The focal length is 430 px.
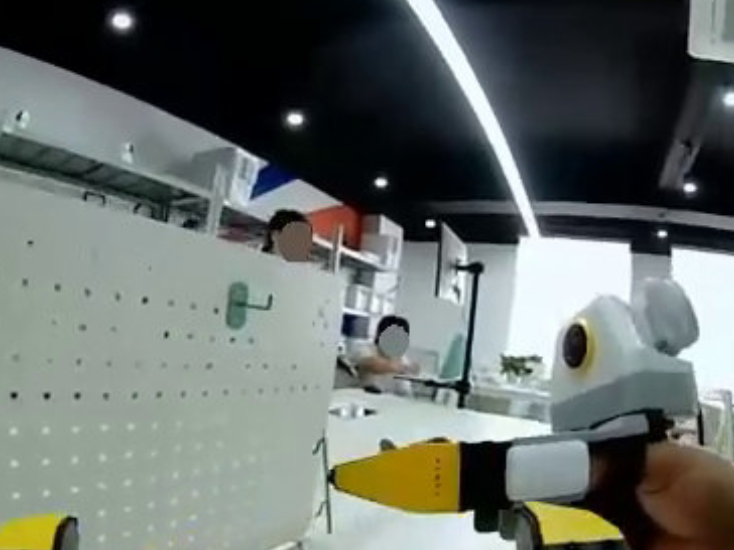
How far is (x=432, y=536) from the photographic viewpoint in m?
0.577

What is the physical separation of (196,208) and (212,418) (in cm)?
291.4

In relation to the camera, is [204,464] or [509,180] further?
[509,180]

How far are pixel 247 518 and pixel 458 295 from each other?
81.29 inches

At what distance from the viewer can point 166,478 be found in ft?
1.030

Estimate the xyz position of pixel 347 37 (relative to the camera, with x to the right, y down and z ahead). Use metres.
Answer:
(-0.063, -1.606, 2.563)

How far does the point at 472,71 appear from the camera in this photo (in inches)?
88.07

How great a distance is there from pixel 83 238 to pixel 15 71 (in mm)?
2826

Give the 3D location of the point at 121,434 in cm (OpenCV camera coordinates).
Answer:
(-19.0, 12.4, 27.8)

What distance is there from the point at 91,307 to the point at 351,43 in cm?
286.5

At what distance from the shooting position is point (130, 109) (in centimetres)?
263.3

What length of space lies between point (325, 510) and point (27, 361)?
555mm

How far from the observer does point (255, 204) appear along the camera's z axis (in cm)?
388.7

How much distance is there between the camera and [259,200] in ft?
12.901

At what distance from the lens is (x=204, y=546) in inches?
13.82

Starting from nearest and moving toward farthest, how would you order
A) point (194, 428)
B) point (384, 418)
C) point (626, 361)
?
point (626, 361)
point (194, 428)
point (384, 418)

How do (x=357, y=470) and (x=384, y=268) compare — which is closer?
(x=357, y=470)

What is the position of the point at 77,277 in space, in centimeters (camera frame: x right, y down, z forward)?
(-20.0, -0.3, 24.8)

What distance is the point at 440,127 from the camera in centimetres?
370.2

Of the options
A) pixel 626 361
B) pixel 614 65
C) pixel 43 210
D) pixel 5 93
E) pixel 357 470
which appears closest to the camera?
pixel 357 470

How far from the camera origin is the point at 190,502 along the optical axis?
1.106 feet

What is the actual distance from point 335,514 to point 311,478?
6.24 inches
